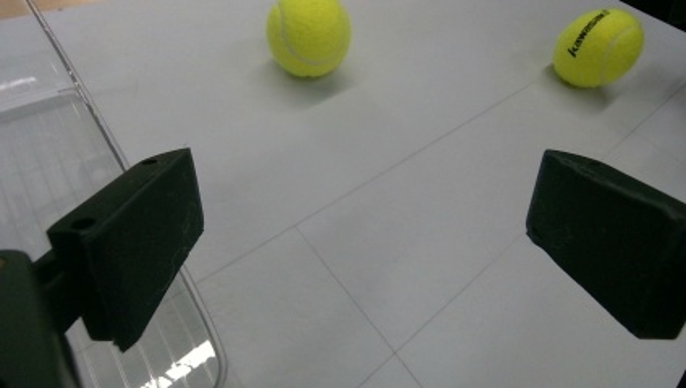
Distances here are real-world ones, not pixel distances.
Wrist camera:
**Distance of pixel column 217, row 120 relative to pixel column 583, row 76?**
32.1 centimetres or so.

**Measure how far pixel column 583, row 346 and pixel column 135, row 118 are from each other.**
About 32.2 centimetres apart.

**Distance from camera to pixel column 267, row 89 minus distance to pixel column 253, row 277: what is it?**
Roughly 9.0 centimetres.

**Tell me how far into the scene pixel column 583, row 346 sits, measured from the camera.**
Looks like 19.9 centimetres.

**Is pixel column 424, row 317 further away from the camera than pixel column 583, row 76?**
no

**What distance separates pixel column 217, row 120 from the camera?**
About 25.8 centimetres.

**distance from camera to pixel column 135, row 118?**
Its depth is about 24.7 centimetres.

